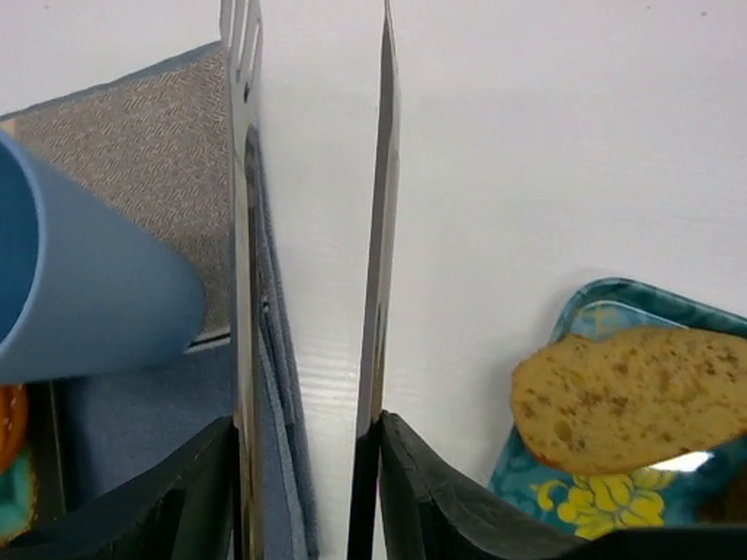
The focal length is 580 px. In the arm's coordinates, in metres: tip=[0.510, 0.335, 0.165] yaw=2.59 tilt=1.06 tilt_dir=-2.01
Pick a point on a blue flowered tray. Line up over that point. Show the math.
Blue flowered tray: pixel (587, 502)
Where the gripper would land: (370, 440)
Offset right in the image ≈ 0.096 m
Offset up in the image ≈ -0.029 m
Image right, in the arm's axes = (cos(yaw), sin(yaw)) = (cos(2.59), sin(2.59)) = (-0.852, 0.524)
Image up, in the arm's axes = (-sin(yaw), cos(yaw)) = (-0.524, -0.852)
Move = offset right × image right + offset up × image up = 0.096 × (-0.852, 0.524) + (-0.029) × (-0.524, -0.852) = (-0.067, 0.075) m
Goal = tip + move = (0.510, 0.335) + (-0.067, 0.075) = (0.443, 0.410) m
Length of the move = √((-0.067)² + 0.075²) = 0.101 m
Lined up to begin with (within 0.02 m)? 0.101 ≥ 0.02, so no
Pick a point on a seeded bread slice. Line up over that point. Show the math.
Seeded bread slice: pixel (645, 397)
Where the gripper would land: (370, 440)
Offset right in the image ≈ 0.114 m
Offset up in the image ≈ 0.014 m
Image right, in the arm's axes = (cos(yaw), sin(yaw)) = (cos(2.59), sin(2.59)) = (-0.852, 0.524)
Image up, in the arm's axes = (-sin(yaw), cos(yaw)) = (-0.524, -0.852)
Move = offset right × image right + offset up × image up = 0.114 × (-0.852, 0.524) + 0.014 × (-0.524, -0.852) = (-0.104, 0.048) m
Goal = tip + move = (0.510, 0.335) + (-0.104, 0.048) = (0.406, 0.383) m
Length of the move = √((-0.104)² + 0.048²) = 0.115 m
Lined up to begin with (within 0.02 m)? 0.115 ≥ 0.02, so no
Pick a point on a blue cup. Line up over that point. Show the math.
Blue cup: pixel (6, 255)
Where the gripper would land: (370, 440)
Offset right in the image ≈ -0.140 m
Offset up in the image ≈ 0.076 m
Image right, in the arm's axes = (cos(yaw), sin(yaw)) = (cos(2.59), sin(2.59)) = (-0.852, 0.524)
Image up, in the arm's axes = (-sin(yaw), cos(yaw)) = (-0.524, -0.852)
Move = offset right × image right + offset up × image up = -0.140 × (-0.852, 0.524) + 0.076 × (-0.524, -0.852) = (0.079, -0.138) m
Goal = tip + move = (0.510, 0.335) + (0.079, -0.138) = (0.589, 0.197) m
Length of the move = √(0.079² + (-0.138)²) = 0.159 m
Lined up to begin with (within 0.02 m)? 0.159 ≥ 0.02, so no
